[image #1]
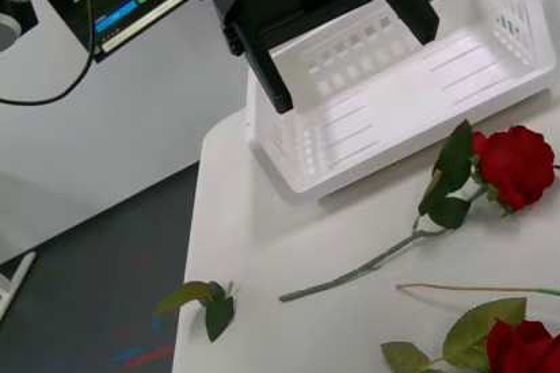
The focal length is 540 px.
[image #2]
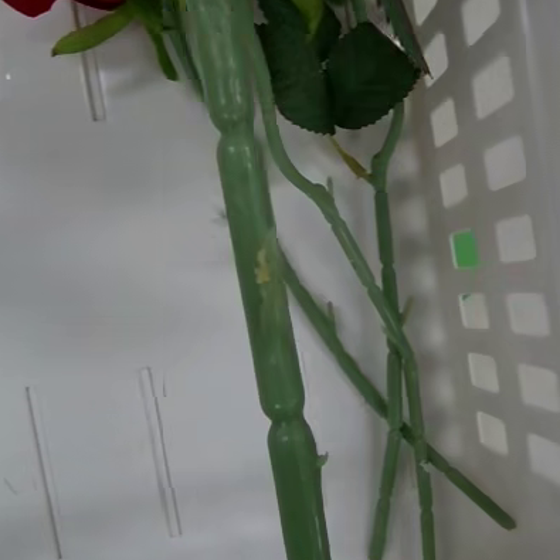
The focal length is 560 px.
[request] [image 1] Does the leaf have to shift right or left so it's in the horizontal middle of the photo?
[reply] left
